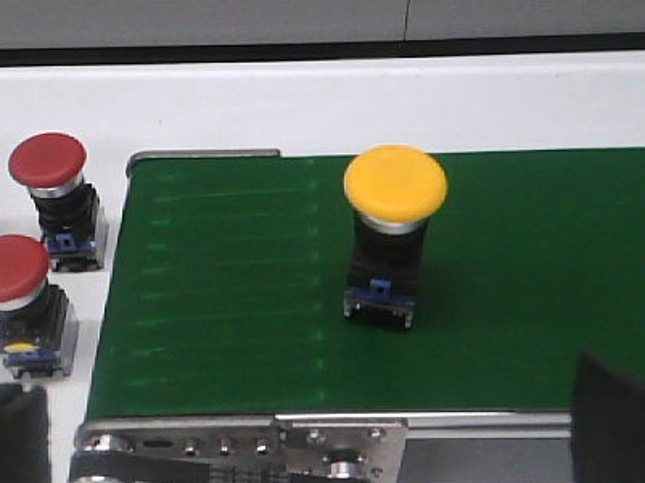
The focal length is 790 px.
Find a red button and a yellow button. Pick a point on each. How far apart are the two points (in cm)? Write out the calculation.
Red button: at (45, 161), depth ≈ 39.9 cm
Yellow button: at (396, 185), depth ≈ 29.5 cm
Gap across the image ≈ 16.6 cm
Depth gap = 39.9 - 29.5 = 10.4 cm
Total distance = sqrt(gap across the image^2 + depth gap^2) = sqrt(16.6^2 + 10.4^2) = 19.6 cm
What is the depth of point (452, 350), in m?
0.330
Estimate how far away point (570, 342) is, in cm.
33.2
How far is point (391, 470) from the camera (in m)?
0.338
